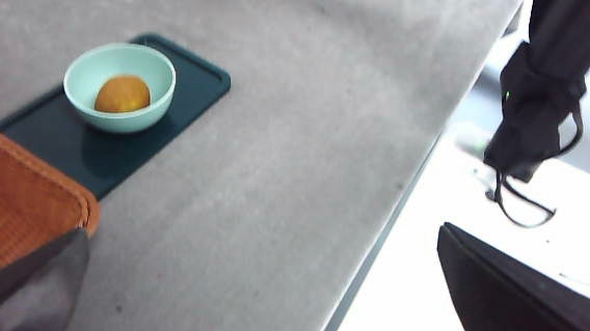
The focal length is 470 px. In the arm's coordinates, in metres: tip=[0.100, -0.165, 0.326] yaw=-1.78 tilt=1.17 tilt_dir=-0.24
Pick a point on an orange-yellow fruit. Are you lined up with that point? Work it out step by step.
Orange-yellow fruit: at (124, 93)
Going straight down, the gripper lands: below the image
Offset right in the image ≈ -0.145 m
Offset up in the image ≈ 0.340 m
Image right, in the arm's axes = (cos(yaw), sin(yaw)) = (cos(-1.78), sin(-1.78)) = (-0.208, -0.978)
Image up, in the arm's axes = (-sin(yaw), cos(yaw)) = (0.978, -0.208)
Move = offset right × image right + offset up × image up = -0.145 × (-0.208, -0.978) + 0.340 × (0.978, -0.208) = (0.363, 0.071) m
New position = tip + move = (0.100, -0.165) + (0.363, 0.071) = (0.463, -0.094) m
Length of the move = √(0.363² + 0.071²) = 0.370 m
Lined up (within 0.02 m)? 0.370 ≥ 0.02, so no
